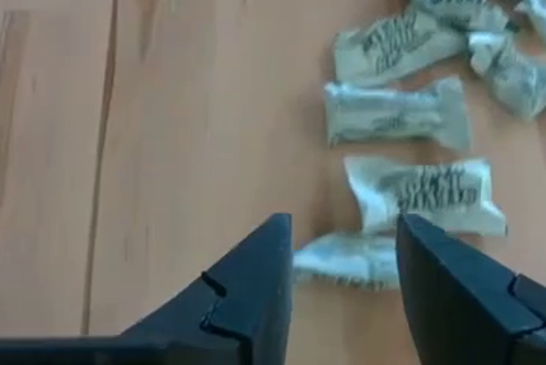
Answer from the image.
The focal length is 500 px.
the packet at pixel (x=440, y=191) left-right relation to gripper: right
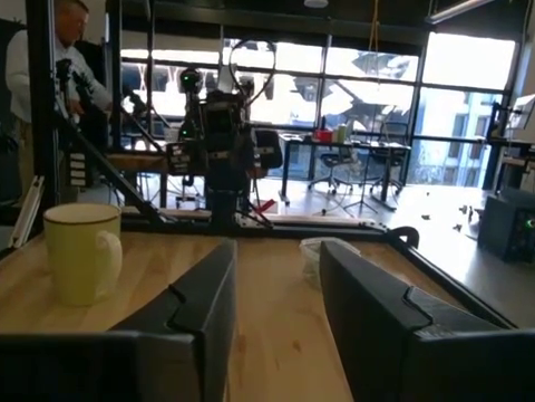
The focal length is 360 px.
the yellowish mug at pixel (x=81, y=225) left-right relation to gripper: left
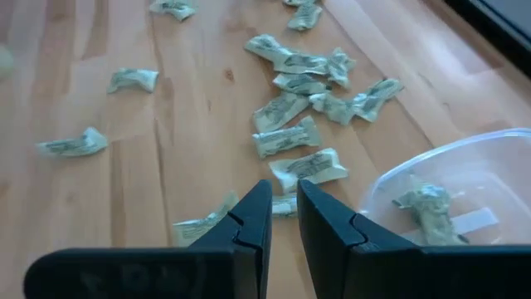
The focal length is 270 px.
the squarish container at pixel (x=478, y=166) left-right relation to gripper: right
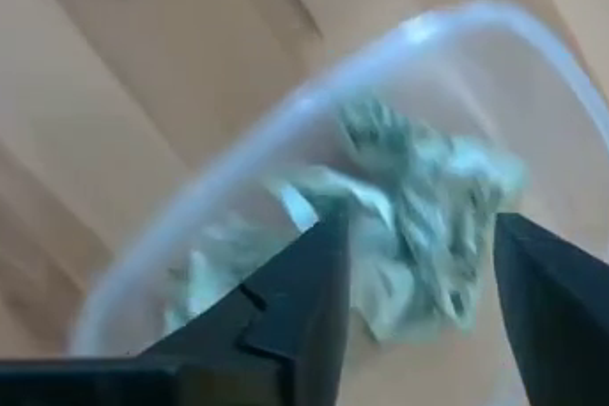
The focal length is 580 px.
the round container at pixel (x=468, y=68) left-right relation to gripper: right
